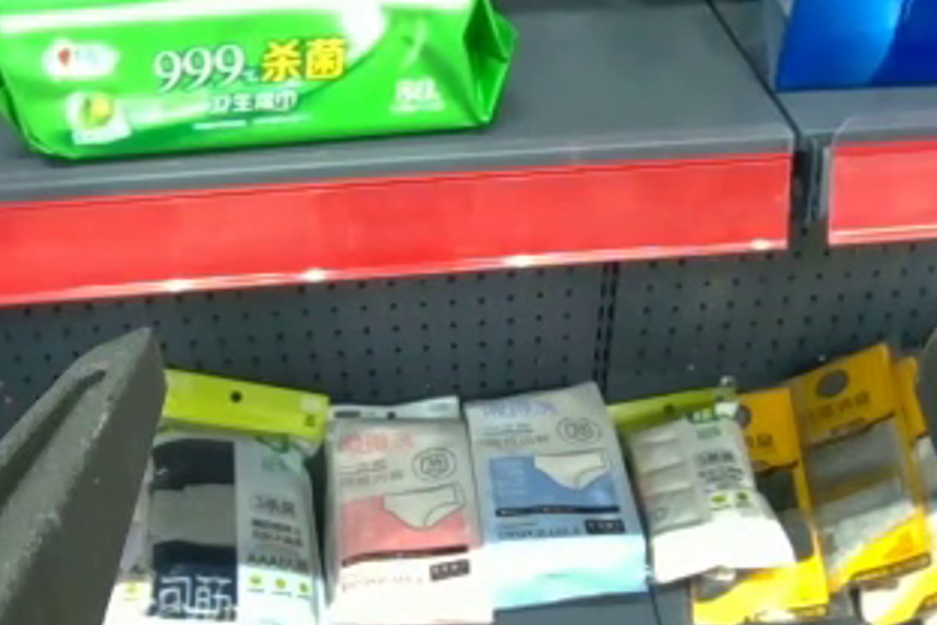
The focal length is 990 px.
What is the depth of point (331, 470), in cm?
78.6
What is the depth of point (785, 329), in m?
0.84
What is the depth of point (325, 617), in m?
0.73
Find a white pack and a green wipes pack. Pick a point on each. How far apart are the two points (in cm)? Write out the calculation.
White pack: at (406, 533), depth ≈ 74.0 cm
Green wipes pack: at (271, 19), depth ≈ 36.6 cm
Offset in the image plane ≈ 24.5 cm
Depth offset = 74.0 - 36.6 = 37.4 cm
Straight-line distance = √(offset in the image plane² + depth offset²) = √(24.5² + 37.4²) = 44.7 cm
